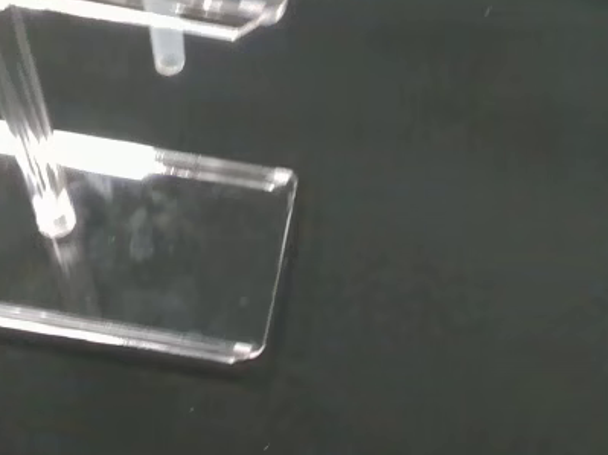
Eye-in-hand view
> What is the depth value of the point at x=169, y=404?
Roughly 0.368 m from the viewpoint.
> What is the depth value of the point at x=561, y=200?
Roughly 0.437 m from the viewpoint.
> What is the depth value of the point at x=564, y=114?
Roughly 0.467 m from the viewpoint.
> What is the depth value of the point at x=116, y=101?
Roughly 0.454 m from the viewpoint.
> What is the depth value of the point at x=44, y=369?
Roughly 0.373 m from the viewpoint.
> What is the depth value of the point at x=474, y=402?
Roughly 0.377 m from the viewpoint.
